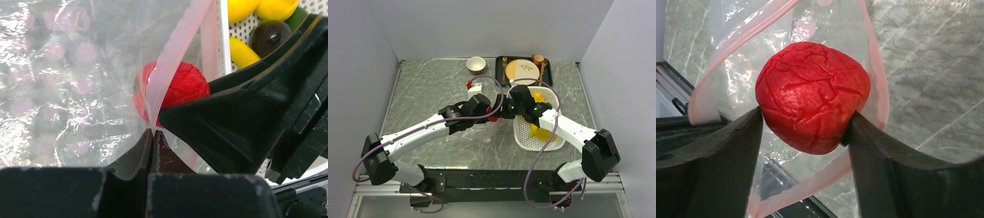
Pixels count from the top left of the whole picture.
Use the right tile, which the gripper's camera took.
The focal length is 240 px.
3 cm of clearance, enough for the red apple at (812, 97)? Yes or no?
no
